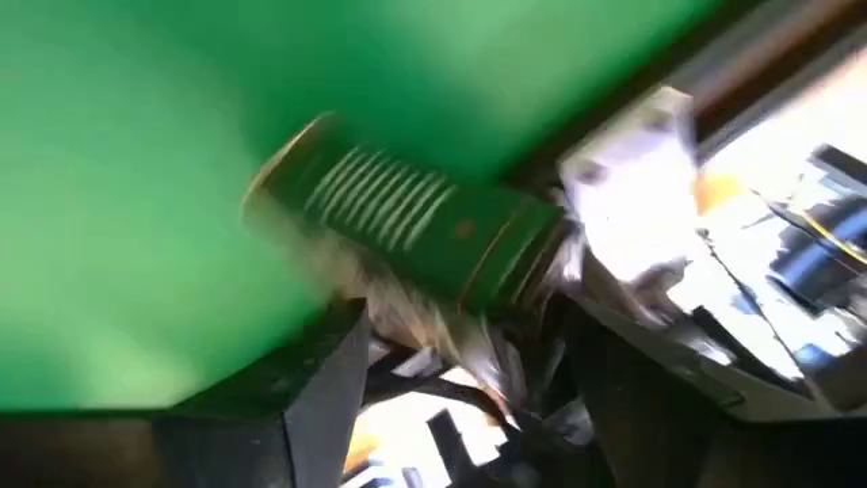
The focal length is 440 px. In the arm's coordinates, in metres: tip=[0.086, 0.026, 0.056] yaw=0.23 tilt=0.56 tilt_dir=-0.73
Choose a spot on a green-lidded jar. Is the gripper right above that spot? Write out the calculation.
Green-lidded jar: at (405, 222)
Spot straight below the gripper: (388, 146)
Gap right in the picture ~ -0.009 m (measured parallel to the ground, though from here the point appears right of the landing spot)
Gap up in the picture ~ 0.013 m (measured parallel to the ground, though from here the point appears below the landing spot)
Picture right, in the arm's axes = (cos(yaw), sin(yaw)) = (cos(0.23), sin(0.23)) = (0.974, 0.228)
Picture up, in the arm's axes = (-sin(yaw), cos(yaw)) = (-0.228, 0.974)
Move = gap right * picture right + gap up * picture up = -0.009 * (0.974, 0.228) + 0.013 * (-0.228, 0.974) = (-0.012, 0.011) m
Goal = tip + move = (0.086, 0.026) + (-0.012, 0.011) = (0.074, 0.037) m
Length of the move = sqrt((-0.012)**2 + 0.011**2) = 0.016 m
Lined up (within 0.02 m)? 0.016 < 0.02, so yes
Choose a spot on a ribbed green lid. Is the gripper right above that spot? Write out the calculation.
Ribbed green lid: at (366, 204)
Spot straight below the gripper: (388, 146)
Gap right in the picture ~ -0.018 m
Gap up in the picture ~ 0.012 m (measured parallel to the ground, though from here the point appears below the landing spot)
Picture right, in the arm's axes = (cos(yaw), sin(yaw)) = (cos(0.23), sin(0.23)) = (0.974, 0.228)
Picture up, in the arm's axes = (-sin(yaw), cos(yaw)) = (-0.228, 0.974)
Move = gap right * picture right + gap up * picture up = -0.018 * (0.974, 0.228) + 0.012 * (-0.228, 0.974) = (-0.020, 0.008) m
Goal = tip + move = (0.086, 0.026) + (-0.020, 0.008) = (0.066, 0.034) m
Length of the move = sqrt((-0.020)**2 + 0.008**2) = 0.022 m
Lined up (within 0.02 m)? 0.022 >= 0.02, so no
